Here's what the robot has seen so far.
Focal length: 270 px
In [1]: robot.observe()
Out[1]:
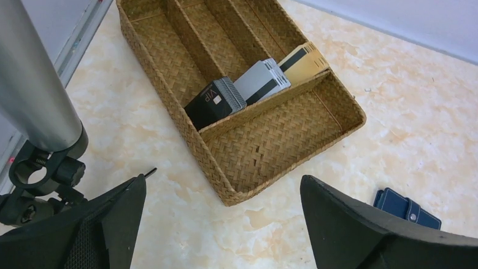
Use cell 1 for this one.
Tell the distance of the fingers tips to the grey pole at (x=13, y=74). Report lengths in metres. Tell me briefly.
Distance is 0.111 m.
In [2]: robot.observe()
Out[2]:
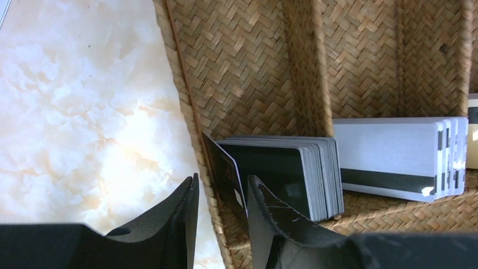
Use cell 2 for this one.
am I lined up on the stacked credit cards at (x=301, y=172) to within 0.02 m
Nope
